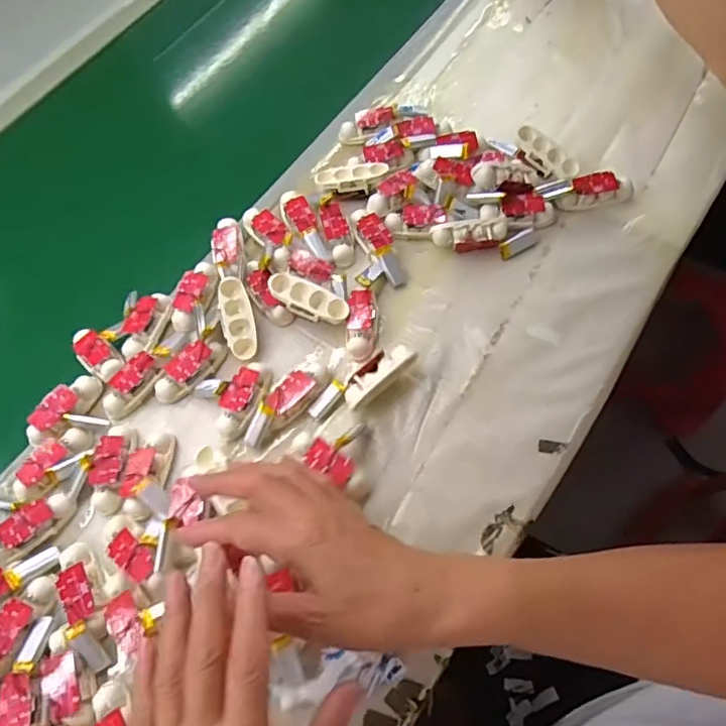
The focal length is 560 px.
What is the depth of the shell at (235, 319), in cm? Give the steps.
Edges: (228, 276), (245, 361)
True size ~ 7.0 cm
Apparent size = sqrt((245 - 228)**2 + (361 - 276)**2) = 87 px
Distance from the camera = focal length * true size / apparent size = 560 * 7.0 / 87 = 45.1 cm
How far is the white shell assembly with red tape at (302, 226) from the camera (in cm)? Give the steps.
Edges: (289, 191), (328, 261)
True size ~ 7.0 cm
Apparent size = sqrt((328 - 289)**2 + (261 - 191)**2) = 80 px
Distance from the camera = focal length * true size / apparent size = 560 * 7.0 / 80 = 49.0 cm
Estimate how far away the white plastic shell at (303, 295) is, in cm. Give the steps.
Edges: (267, 281), (348, 316)
True size ~ 6.9 cm
Apparent size = sqrt((348 - 267)**2 + (316 - 281)**2) = 88 px
Distance from the camera = focal length * true size / apparent size = 560 * 6.9 / 88 = 43.9 cm
